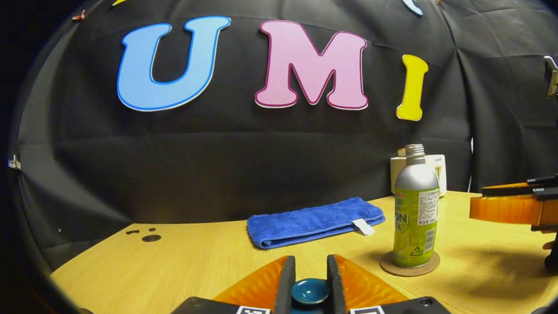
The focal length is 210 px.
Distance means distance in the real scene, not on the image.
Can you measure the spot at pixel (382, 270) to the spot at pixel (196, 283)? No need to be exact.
about 285 millimeters
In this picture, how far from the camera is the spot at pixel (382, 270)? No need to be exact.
about 230 millimeters
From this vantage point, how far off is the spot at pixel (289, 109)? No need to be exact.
about 583 millimeters
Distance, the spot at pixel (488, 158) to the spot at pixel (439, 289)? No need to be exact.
about 923 millimeters
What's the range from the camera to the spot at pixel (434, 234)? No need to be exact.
about 195 millimeters
